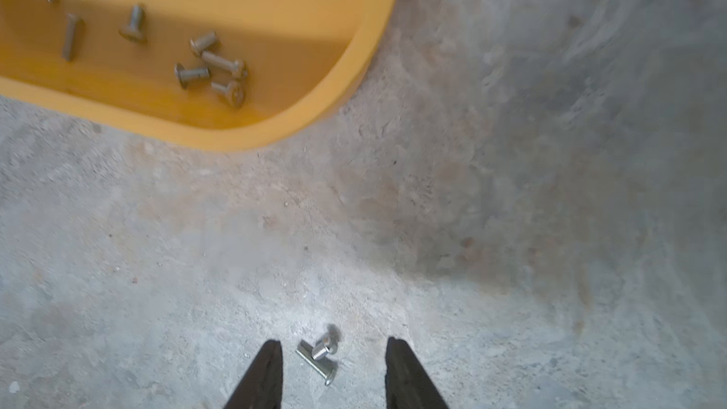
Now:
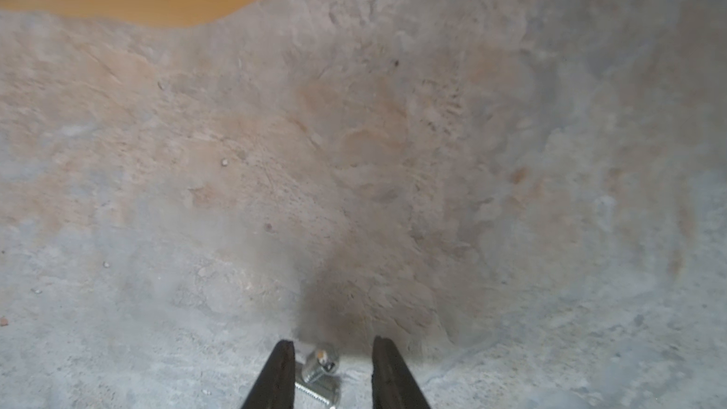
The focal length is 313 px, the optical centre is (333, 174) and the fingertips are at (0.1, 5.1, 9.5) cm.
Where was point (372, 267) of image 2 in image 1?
[367, 286]
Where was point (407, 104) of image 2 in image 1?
[399, 186]
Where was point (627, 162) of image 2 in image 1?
[540, 245]
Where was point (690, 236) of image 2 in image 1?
[588, 305]
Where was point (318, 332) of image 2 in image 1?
[326, 326]
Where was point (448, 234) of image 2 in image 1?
[419, 273]
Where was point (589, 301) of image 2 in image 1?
[516, 340]
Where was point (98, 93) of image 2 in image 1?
[223, 154]
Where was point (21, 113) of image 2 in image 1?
[180, 158]
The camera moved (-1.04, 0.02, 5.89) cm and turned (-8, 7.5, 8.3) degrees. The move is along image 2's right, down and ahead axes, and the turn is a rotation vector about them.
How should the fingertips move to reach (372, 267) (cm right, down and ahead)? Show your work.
Same point in image 1: (367, 286)
Lens distortion: small
Without the rotation = (367, 286) rotated by (8, -7.5, -8.3) degrees = (337, 235)
Disparity in x = 337 - 372 = -35 px
Pixels from centre = 337 - 333 = 4 px
Depth = (focal length * move right - pixels from centre * move ahead) / disparity = (313 * (-1.04) - 4 * 5.89) / (-35) = (-325.52 - 23.56) / (-35) = -349.08 / (-35) = 10.0 cm
Right of the camera ~ 1.2 cm
Down from the camera ~ 2.7 cm
Offset = (right, down, depth) - fingertips = (1.2, 2.7, 10.0) - (0.1, 5.1, 9.5) = (1.1, -2.4, 0.5) cm
Between the fingers? no
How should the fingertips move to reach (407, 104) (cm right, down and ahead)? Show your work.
Same point in image 1: (399, 186)
Lens distortion: small
Without the rotation = (399, 186) rotated by (8, -7.5, -8.3) degrees = (355, 136)
Disparity in x = 355 - 407 = -52 px
Pixels from centre = 355 - 333 = 22 px
Depth = (focal length * move right - pixels from centre * move ahead) / disparity = (313 * (-1.04) - 22 * 5.89) / (-52) = (-325.52 - 129.58) / (-52) = -455.1 / (-52) = 8.8 cm
Right of the camera ~ 2.1 cm
Down from the camera ~ -1.8 cm
Offset = (right, down, depth) - fingertips = (2.1, -1.8, 8.8) - (0.1, 5.1, 9.5) = (2.0, -6.9, -0.7) cm
Between the fingers? no
